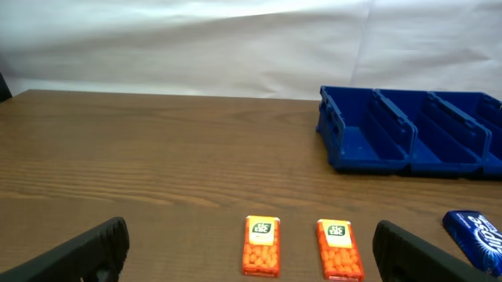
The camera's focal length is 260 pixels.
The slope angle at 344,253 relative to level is 12 deg.
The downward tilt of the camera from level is 33 deg.
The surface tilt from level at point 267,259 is 7 deg.
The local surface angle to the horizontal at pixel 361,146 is 1 deg.
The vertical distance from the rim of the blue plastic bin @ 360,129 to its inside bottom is 8 centimetres.
